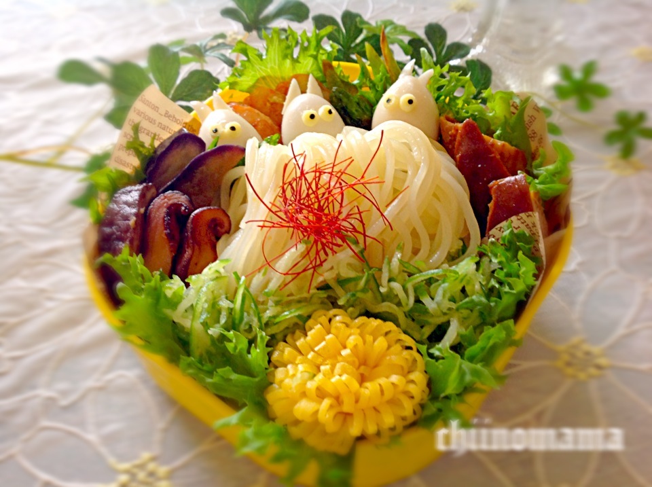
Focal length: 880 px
Operator: Report the point-to-point distance between the sliced eggplant @ x=123, y=228 and the leafy green garnish @ x=147, y=307.
Robot: 1.6 in.
Operator: Report the point-to-point distance between the spot at x=576, y=405 and the green herb sprig @ x=140, y=79.
Robot: 7.7 in.
Operator: Report the point-to-point distance between the shiitake mushroom slice @ x=164, y=229 and the red chili thread @ x=318, y=211.
Robot: 2.2 in.
Operator: Report the point-to-point distance between the white somen noodle @ x=388, y=190 and the spot at x=246, y=247.
Robot: 2.2 in.
Operator: Report the point-to-point distance between the spot at x=358, y=153 and the spot at x=326, y=288.
Robot: 2.0 in.
Operator: Given the leafy green garnish @ x=147, y=307 and the green herb sprig @ x=140, y=79, return the one closer to the camera.
Robot: The leafy green garnish.
Operator: Tell me the distance between the camera and the white somen noodle.
Robot: 12.5 in.
